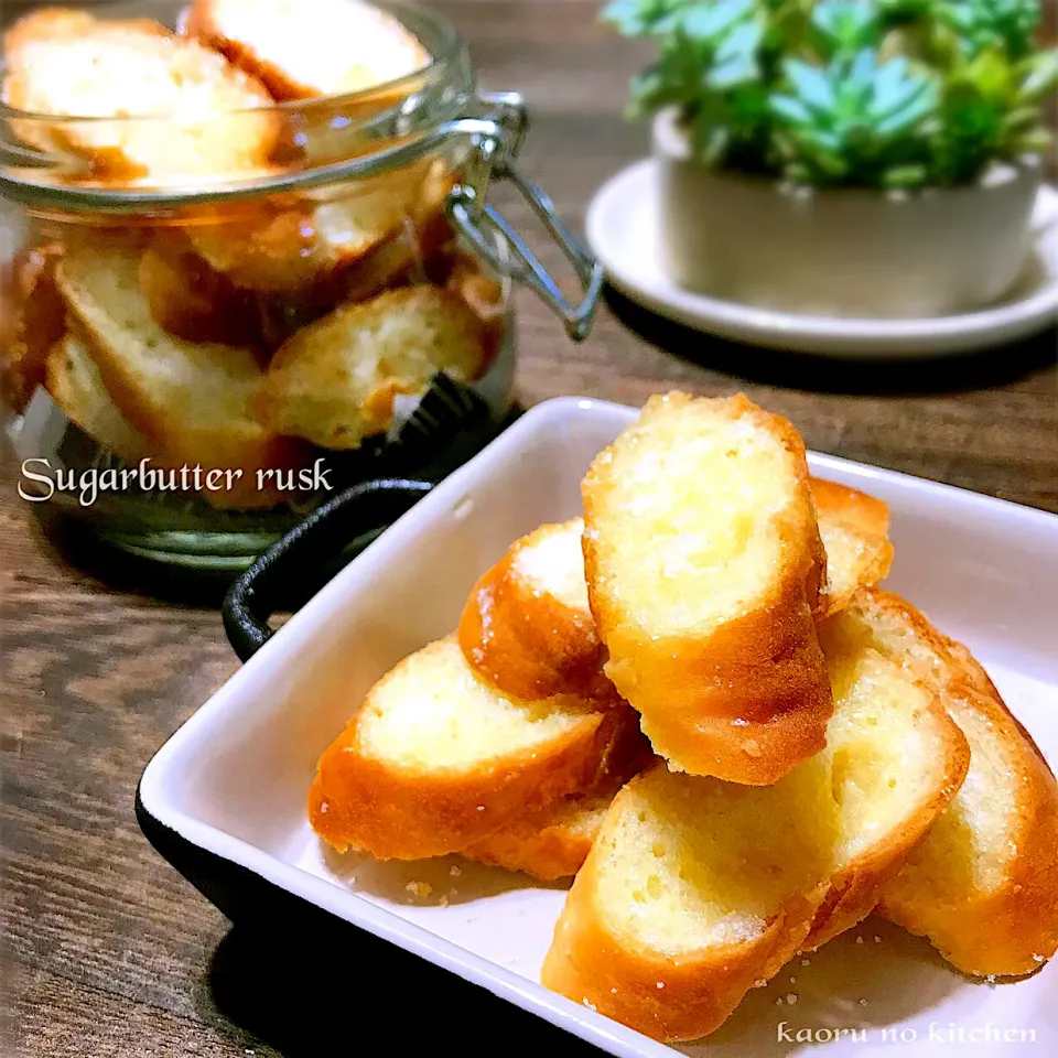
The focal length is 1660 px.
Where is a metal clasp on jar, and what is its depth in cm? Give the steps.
Position in the image: (541, 204)
Edge pixels: (477, 98), (579, 341)
Size in the image = √((579 − 477)² + (341 − 98)²) = 264 px
Real size ≈ 5.0 cm
Distance = focal length × real size ÷ size in the image = 1660 × 5.0 ÷ 264 = 31.4 cm
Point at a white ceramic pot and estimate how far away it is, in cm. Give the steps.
Position in the image: (842, 239)
Edge pixels: (664, 226), (1027, 252)
Size in the image = √((1027 − 664)² + (252 − 226)²) = 364 px
Real size ≈ 8.4 cm
Distance = focal length × real size ÷ size in the image = 1660 × 8.4 ÷ 364 = 38.3 cm
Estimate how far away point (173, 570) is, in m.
0.313
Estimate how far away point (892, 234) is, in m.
0.375
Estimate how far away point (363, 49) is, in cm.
30.5
